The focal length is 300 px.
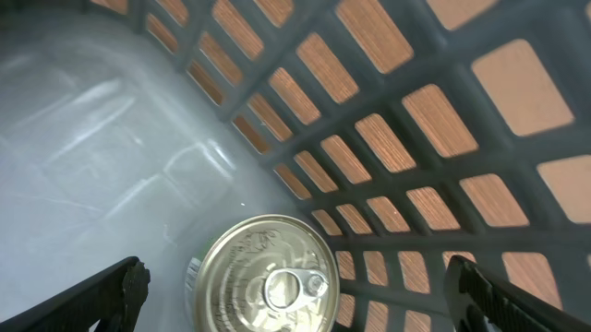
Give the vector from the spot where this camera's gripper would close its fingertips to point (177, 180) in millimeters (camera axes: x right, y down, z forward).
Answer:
(-65, -26, 71)

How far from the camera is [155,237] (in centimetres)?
15.6

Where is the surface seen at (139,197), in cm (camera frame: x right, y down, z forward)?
(-8.2, 1.6, 15.6)

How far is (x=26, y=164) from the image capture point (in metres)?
0.137

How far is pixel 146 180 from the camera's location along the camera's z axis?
15.9cm

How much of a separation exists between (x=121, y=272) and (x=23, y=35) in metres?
0.135

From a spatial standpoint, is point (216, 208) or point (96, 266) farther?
point (216, 208)

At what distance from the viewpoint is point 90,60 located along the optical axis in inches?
6.01

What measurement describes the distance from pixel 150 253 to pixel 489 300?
0.487 feet

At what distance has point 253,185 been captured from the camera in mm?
183

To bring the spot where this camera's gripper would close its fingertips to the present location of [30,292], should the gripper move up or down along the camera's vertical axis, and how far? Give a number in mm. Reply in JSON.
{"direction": "down", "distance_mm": 22}

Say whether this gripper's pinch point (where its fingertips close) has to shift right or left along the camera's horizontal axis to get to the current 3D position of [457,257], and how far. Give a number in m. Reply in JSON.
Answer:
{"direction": "right", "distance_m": 0.049}

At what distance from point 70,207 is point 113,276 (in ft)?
0.282

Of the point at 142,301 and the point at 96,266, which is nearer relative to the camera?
the point at 142,301

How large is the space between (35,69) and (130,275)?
124 mm

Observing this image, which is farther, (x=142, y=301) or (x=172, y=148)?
(x=172, y=148)

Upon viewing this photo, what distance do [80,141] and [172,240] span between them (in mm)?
67

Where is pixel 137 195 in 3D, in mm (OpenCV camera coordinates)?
(-83, 15, 156)

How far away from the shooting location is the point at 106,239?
5.74 inches

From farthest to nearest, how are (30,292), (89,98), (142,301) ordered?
(89,98)
(30,292)
(142,301)

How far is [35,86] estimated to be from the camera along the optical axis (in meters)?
0.143

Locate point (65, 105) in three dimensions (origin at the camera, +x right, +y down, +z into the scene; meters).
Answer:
(-0.115, -0.030, 0.148)

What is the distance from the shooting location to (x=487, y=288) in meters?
0.074

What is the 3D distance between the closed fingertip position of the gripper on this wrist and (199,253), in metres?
0.090

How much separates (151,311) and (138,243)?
0.035 metres

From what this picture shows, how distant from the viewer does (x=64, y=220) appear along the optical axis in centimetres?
14.0

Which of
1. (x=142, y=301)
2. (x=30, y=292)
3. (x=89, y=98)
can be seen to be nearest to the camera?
(x=142, y=301)
